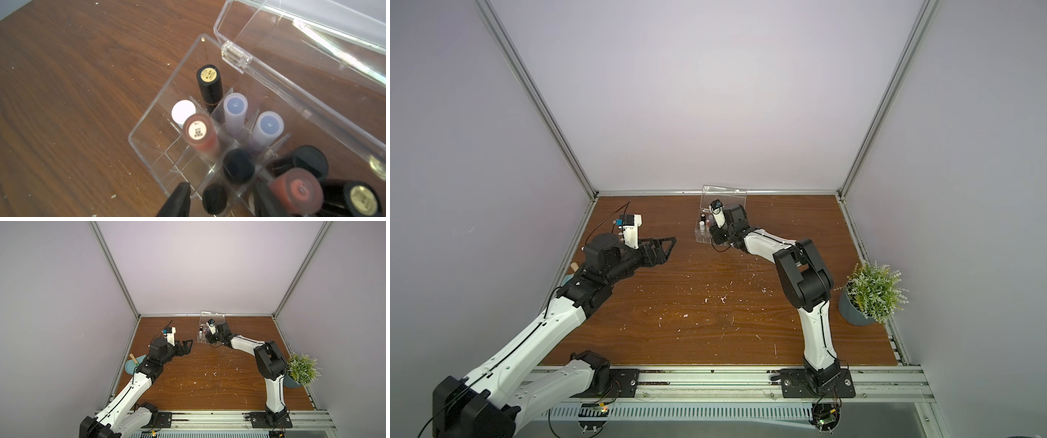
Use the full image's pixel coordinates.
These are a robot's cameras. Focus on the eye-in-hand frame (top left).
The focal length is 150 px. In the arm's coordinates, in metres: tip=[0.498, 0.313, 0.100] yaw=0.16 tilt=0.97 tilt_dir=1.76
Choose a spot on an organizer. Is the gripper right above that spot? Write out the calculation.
Organizer: at (153, 119)
Where the gripper would land: (218, 191)
Gap right in the image: about -0.088 m
Gap up in the image: about 0.080 m
Image right, in the arm's axes = (cos(yaw), sin(yaw)) = (cos(0.16), sin(0.16)) = (0.987, 0.159)
Image up, in the arm's axes = (-sin(yaw), cos(yaw)) = (-0.159, 0.987)
Move = gap right * image right + gap up * image up = -0.088 * (0.987, 0.159) + 0.080 * (-0.159, 0.987) = (-0.100, 0.065) m
Target = tip + move = (0.498, 0.313) + (-0.100, 0.065) = (0.398, 0.378) m
Length of the move = sqrt((-0.100)^2 + 0.065^2) = 0.119 m
Lined up (within 0.02 m)? 0.119 >= 0.02, so no
